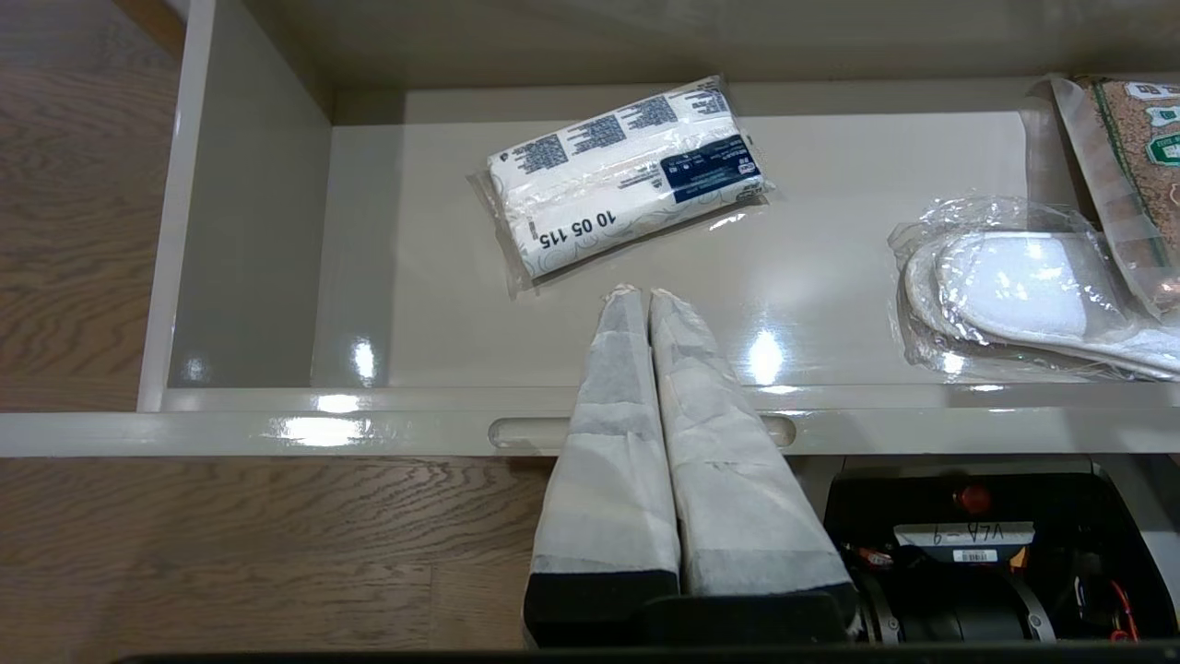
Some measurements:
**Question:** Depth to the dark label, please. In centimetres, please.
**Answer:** The camera is 43.8 centimeters from the dark label.

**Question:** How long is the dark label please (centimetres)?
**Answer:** It's about 6.6 centimeters long.

